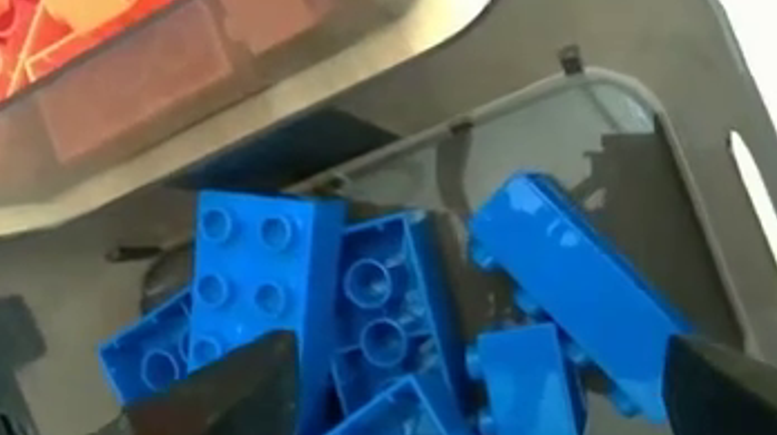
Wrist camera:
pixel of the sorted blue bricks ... (353, 409)
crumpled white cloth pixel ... No crumpled white cloth visible
